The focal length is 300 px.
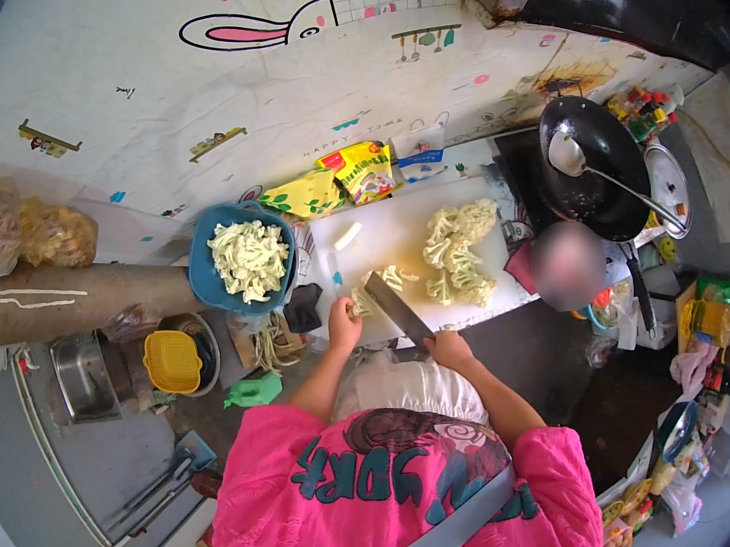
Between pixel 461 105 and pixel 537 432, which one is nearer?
pixel 537 432

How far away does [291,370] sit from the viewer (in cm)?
125.4

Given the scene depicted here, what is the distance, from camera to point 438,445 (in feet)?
0.819

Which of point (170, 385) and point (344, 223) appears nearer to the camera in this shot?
point (344, 223)

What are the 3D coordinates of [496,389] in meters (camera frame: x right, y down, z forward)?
(0.210, 0.182, 0.408)

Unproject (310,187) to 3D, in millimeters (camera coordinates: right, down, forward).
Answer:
(-104, -165, 542)

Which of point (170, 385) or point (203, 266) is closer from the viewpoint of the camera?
point (203, 266)

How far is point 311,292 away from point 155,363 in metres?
0.739

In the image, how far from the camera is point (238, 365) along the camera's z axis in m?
1.169

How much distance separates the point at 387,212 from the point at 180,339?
79.6cm

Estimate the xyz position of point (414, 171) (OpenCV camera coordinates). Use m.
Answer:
(0.118, -0.240, 0.660)

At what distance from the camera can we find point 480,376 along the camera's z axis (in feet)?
1.450

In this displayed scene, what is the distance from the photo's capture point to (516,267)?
2.081ft

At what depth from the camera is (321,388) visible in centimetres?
45.0

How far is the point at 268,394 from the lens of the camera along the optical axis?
1167 millimetres

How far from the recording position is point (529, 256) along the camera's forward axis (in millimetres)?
649

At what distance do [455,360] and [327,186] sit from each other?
40.2 cm

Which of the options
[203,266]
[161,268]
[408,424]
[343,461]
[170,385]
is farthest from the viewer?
[170,385]

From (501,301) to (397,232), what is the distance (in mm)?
302

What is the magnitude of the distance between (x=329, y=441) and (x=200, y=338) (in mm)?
976

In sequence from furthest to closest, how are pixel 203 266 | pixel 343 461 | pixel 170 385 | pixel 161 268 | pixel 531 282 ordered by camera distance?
pixel 170 385 → pixel 531 282 → pixel 203 266 → pixel 161 268 → pixel 343 461

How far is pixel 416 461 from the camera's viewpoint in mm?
231

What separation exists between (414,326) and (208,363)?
0.805 meters
